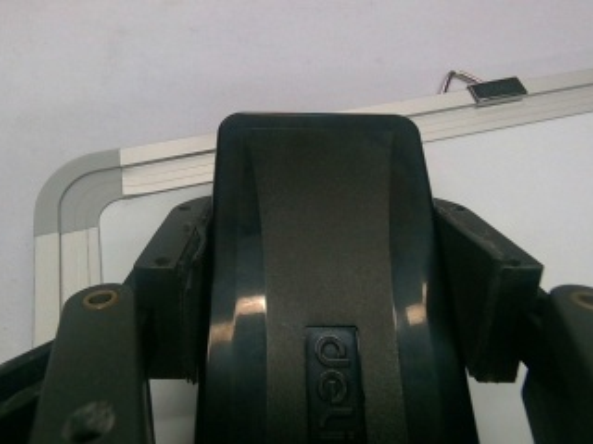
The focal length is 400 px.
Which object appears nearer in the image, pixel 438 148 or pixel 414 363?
pixel 414 363

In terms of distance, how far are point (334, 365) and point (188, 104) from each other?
4.46 inches

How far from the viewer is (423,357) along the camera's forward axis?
0.072 m

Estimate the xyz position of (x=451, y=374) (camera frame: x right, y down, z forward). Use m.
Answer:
(0.027, 0.027, 0.071)

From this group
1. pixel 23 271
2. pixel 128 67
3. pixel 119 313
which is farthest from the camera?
pixel 128 67

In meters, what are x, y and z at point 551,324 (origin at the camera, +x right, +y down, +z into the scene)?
(0.039, 0.016, 0.064)

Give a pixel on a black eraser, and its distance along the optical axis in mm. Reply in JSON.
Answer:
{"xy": [321, 278], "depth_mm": 77}

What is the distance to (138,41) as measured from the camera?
161 millimetres

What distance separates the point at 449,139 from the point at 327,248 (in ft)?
0.259

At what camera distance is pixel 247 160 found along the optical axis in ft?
0.281

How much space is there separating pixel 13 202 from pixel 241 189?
91 millimetres

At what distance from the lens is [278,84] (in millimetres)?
155

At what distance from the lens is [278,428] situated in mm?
66

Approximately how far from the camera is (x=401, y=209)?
84mm

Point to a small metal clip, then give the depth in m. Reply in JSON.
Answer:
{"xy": [499, 89], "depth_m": 0.140}

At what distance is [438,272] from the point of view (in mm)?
80

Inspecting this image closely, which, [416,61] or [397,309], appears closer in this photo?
[397,309]

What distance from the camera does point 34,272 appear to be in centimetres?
10.4

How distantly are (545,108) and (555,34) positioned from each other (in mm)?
59
